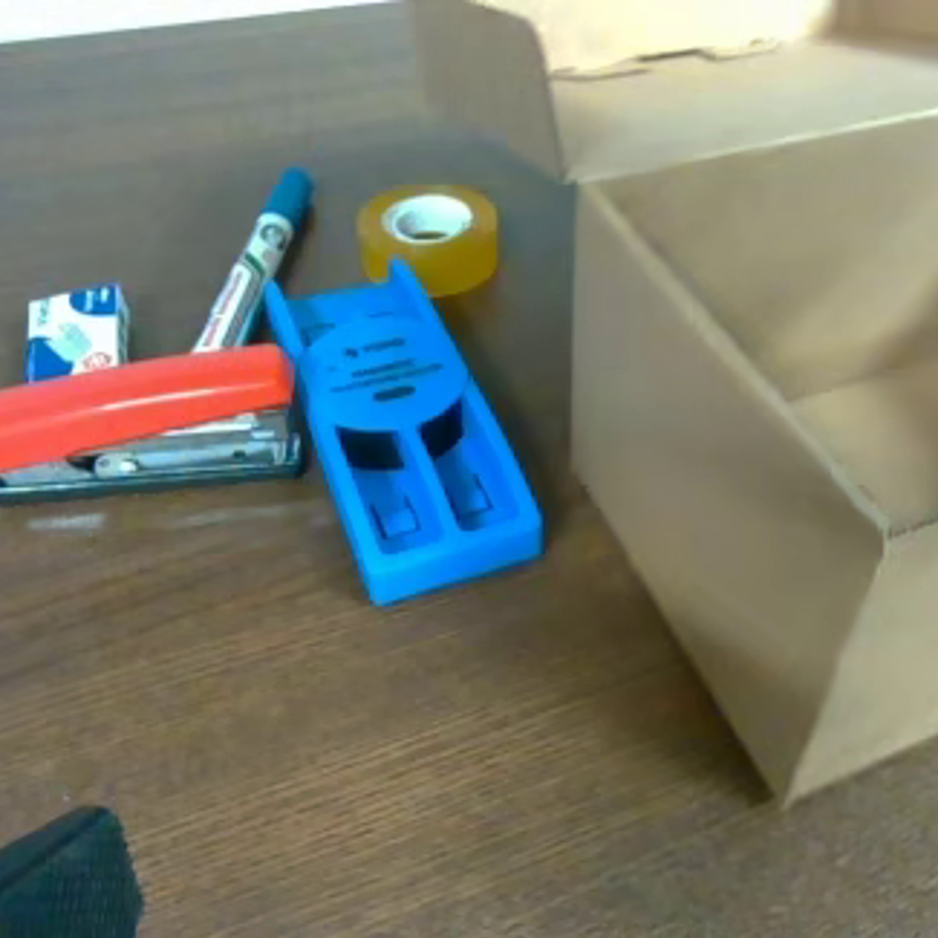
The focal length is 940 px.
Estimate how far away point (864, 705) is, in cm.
21.4
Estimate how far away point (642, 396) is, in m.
0.24
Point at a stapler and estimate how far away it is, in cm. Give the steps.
Position in the image: (160, 422)
Edge pixels: (107, 371), (121, 492)
Size in the image = √((121 − 107)² + (492 − 371)²) = 122 px
True size ≈ 3.8 cm
Depth = focal length × true size / size in the image = 940 × 3.8 / 122 = 29.3 cm
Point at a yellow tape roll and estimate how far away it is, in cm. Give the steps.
Position in the image: (431, 226)
Edge pixels: (362, 240), (497, 240)
Size in the image = 497 − 362 = 135 px
True size ≈ 5.2 cm
Depth = focal length × true size / size in the image = 940 × 5.2 / 135 = 36.2 cm
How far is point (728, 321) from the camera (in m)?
0.30
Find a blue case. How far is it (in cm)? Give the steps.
Position in the image: (431, 492)
Edge pixels: (316, 452), (478, 393)
Size in the image = √((478 − 316)² + (452 − 393)²) = 172 px
True size ≈ 5.3 cm
Depth = focal length × true size / size in the image = 940 × 5.3 / 172 = 29.0 cm
